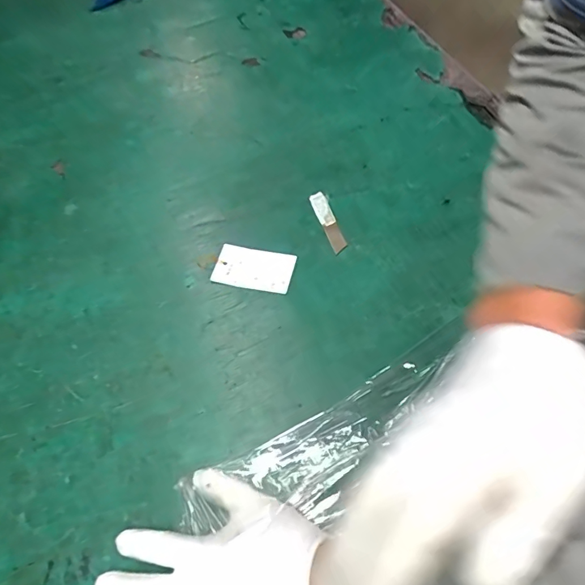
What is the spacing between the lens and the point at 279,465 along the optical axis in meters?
0.39

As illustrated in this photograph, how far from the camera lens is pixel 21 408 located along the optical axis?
425 millimetres

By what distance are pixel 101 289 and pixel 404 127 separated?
459mm

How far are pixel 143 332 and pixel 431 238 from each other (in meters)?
0.34

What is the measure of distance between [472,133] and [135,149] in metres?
0.47

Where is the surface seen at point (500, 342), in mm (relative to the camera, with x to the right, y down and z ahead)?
(112, 27, 238)

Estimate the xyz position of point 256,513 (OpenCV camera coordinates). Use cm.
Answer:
(-2.7, 16.5, 32.8)

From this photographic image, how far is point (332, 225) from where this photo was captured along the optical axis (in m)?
0.54

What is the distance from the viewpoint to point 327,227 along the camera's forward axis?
534mm

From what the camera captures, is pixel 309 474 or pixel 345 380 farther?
pixel 345 380

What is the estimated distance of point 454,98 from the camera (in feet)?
2.12

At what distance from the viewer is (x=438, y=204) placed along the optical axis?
546 mm

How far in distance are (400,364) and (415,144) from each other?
32.6 centimetres

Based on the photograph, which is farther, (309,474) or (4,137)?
(4,137)

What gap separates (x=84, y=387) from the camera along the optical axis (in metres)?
0.43

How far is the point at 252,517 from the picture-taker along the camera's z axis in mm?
326

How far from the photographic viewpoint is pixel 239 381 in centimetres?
43.8

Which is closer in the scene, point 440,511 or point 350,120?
point 440,511

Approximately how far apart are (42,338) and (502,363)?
1.458 feet

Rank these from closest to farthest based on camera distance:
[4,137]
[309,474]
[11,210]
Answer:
[309,474] < [11,210] < [4,137]

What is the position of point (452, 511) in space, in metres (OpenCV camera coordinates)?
(0.067, 0.092, 0.185)

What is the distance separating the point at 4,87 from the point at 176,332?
1.647ft

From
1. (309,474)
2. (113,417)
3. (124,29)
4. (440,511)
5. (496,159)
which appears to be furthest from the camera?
(124,29)
